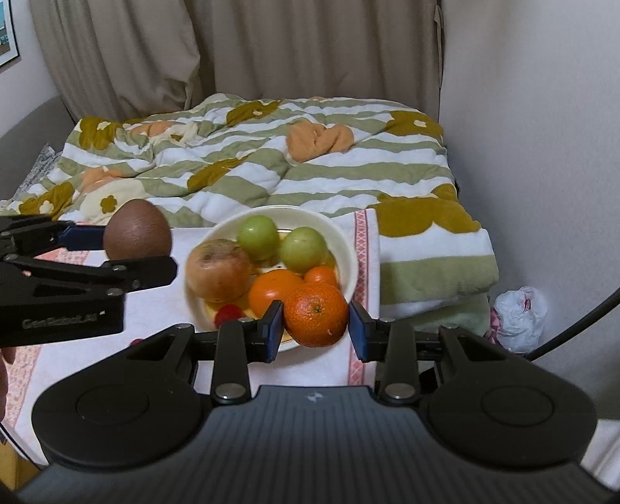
Q: Is the tan-brown blotchy fruit near x=219, y=270 out past 390 millimetres from the camera?
Options: No | Yes
A: No
Q: Could you estimate how far the bowl near x=349, y=248 is from the camera?
Options: 477 millimetres | 316 millimetres
A: 316 millimetres
Q: From the camera, how far is the mandarin near x=316, y=314?
Options: 124 millimetres | 240 millimetres
A: 124 millimetres
Q: What's the distance between the mandarin near x=316, y=314 and the bowl near x=349, y=248?
Options: 197 millimetres | 122 millimetres
A: 197 millimetres
Q: What's the z-distance of pixel x=258, y=190 from the camera?
Options: 730 millimetres | 1206 millimetres
A: 730 millimetres
Q: Is pixel x=259, y=220 at a shallower depth than pixel x=106, y=112?
Options: Yes | No
A: Yes
Q: Report the depth value at pixel x=81, y=233.
Options: 89 millimetres | 153 millimetres
A: 153 millimetres
